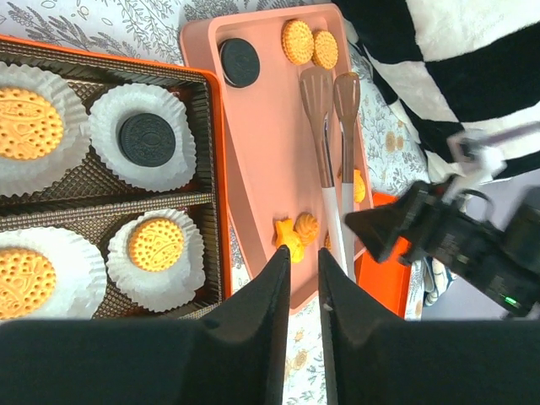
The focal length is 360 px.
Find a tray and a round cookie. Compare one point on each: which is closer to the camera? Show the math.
Tray: at (272, 168), depth ≈ 42.2 cm
Round cookie: at (14, 121), depth ≈ 23.5 cm
Depths: 23.5 < 42.2
Closer to the camera: round cookie
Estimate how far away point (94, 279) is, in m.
0.283
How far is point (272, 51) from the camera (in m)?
0.405
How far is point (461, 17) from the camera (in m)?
0.406
